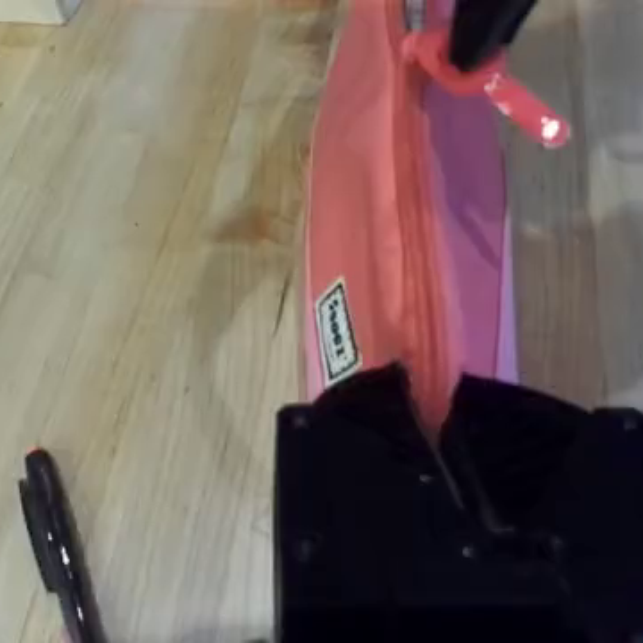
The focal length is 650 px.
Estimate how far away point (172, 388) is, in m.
0.282
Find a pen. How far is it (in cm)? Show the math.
Location: (49, 518)
Opposite edges: (35, 553), (78, 543)
Apparent size = sqrt((78 - 35)^2 + (553 - 543)^2) = 44 px
Physical size ≈ 1.6 cm
Depth = focal length * physical size / apparent size = 650 * 1.6 / 44 = 23.6 cm
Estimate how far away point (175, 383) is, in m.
0.283
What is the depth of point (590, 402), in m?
0.256
